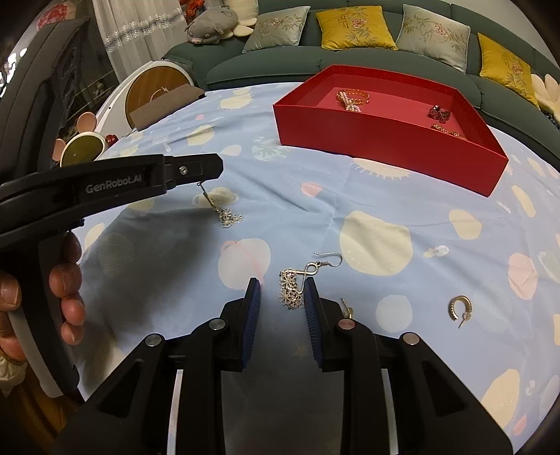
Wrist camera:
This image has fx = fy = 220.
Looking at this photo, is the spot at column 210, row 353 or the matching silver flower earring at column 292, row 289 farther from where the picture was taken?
The matching silver flower earring at column 292, row 289
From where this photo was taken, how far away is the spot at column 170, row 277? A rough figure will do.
~15 cm
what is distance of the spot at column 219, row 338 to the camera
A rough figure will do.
~7 cm
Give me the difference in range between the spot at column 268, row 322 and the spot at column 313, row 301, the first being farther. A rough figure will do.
~2 cm
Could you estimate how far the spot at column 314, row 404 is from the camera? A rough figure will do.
~8 cm
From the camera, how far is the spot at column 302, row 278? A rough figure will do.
~13 cm
